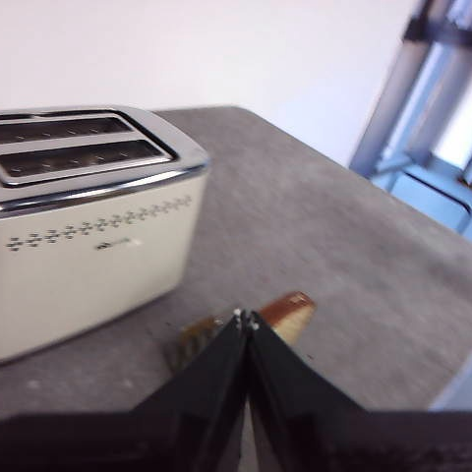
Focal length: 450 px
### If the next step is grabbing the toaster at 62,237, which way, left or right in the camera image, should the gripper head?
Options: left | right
left

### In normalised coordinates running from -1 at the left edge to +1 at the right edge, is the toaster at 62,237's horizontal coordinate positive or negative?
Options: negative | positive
negative

